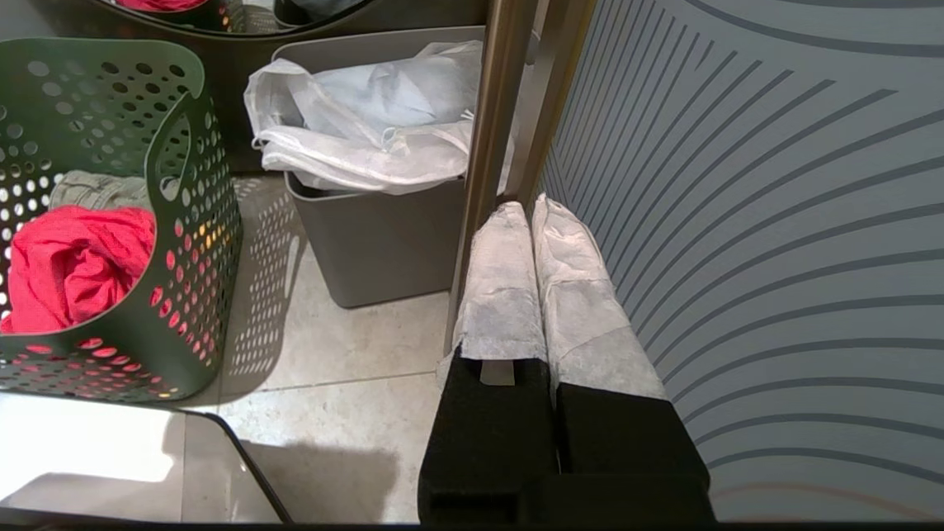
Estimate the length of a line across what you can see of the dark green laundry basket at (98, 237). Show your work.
Actual size ≈ 41.6 cm
Opposite edges: (98, 40), (98, 397)
Apparent size = 397 - 40 = 357 px
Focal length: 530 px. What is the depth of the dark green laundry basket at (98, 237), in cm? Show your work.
Depth = focal length · actual size / apparent size = 530 · 41.6 / 357 = 61.8 cm
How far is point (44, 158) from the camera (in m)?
0.695
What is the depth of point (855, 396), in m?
0.195
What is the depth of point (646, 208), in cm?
31.2
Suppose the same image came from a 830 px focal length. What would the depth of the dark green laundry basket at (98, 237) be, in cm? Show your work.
Depth = focal length · actual size / apparent size = 830 · 41.6 / 357 = 96.7 cm
